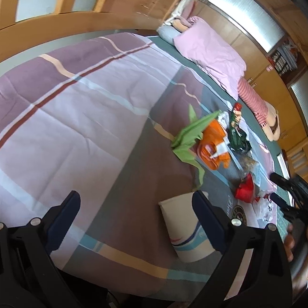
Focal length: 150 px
Operator: If I'm looking through this camera, how far away is the bed quilt located at (65, 123)?
Robot: 163 millimeters
Operator: Depth reading at the spot at pixel (136, 196)?
Robot: 173 millimeters
Operator: How far is the pink pillow located at (212, 56) from where the picture was taken?
Robot: 623 millimeters
Operator: depth from camera for the white paper cup located at (185, 231)
Robot: 146 millimeters
Operator: Estimate how far from the lens the spot at pixel (88, 210) is.
Robot: 136 millimeters
Operator: Which has the lower depth value, the spot at pixel (85, 44) or the spot at pixel (258, 166)?
Robot: the spot at pixel (85, 44)
Operator: Kindly provide the distance between the white paper cup located at (185, 231) and the bed quilt located at (65, 123).
Robot: 200 millimeters
Operator: What is the depth separation between the spot at pixel (153, 195) and the spot at pixel (141, 72), the farther of the two?
Robot: 129 millimeters
